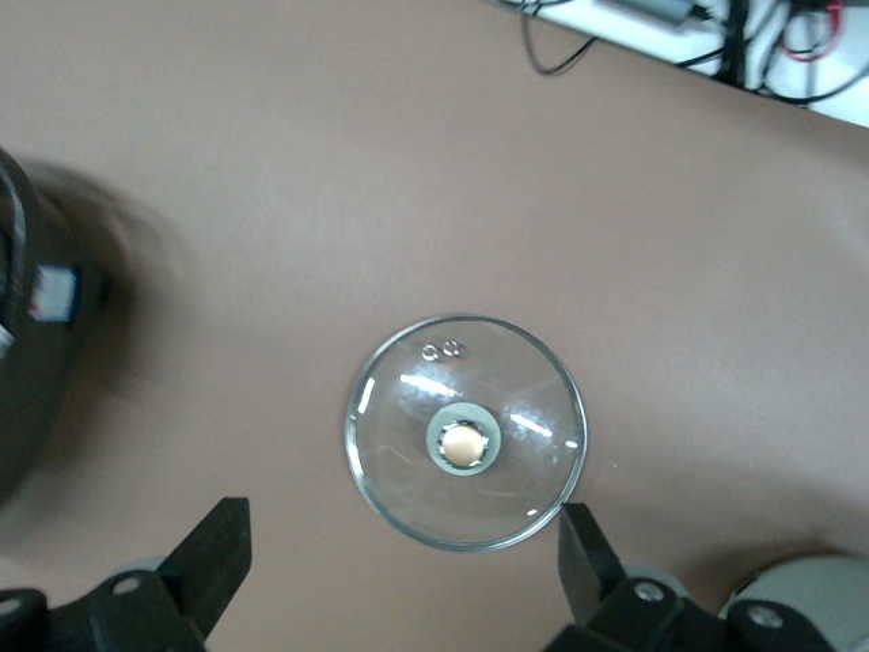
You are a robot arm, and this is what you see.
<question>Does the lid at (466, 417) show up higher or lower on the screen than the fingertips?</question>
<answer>Higher</answer>
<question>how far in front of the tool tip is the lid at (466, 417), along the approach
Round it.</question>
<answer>About 33 centimetres</answer>
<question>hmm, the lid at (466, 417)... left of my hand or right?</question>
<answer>Right</answer>
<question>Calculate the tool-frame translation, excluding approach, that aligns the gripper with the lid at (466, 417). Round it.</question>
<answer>Right by 4 centimetres and down by 5 centimetres</answer>
